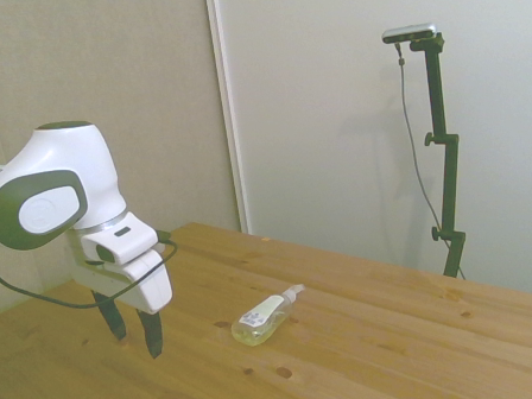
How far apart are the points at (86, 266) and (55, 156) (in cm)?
20.1
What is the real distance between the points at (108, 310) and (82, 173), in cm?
24.7
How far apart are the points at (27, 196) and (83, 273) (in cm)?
22.0
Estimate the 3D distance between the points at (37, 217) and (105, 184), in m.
0.10
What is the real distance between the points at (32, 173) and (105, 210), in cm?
10.6
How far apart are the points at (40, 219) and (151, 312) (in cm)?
21.1
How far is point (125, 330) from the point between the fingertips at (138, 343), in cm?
4.1
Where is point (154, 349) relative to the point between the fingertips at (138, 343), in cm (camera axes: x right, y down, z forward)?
3.3, -0.5, -3.7
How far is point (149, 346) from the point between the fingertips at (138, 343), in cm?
5.3
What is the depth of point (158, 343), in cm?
67.9
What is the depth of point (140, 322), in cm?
65.8
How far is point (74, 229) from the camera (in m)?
0.61
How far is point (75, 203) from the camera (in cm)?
55.9
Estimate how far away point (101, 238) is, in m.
0.60
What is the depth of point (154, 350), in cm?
67.7
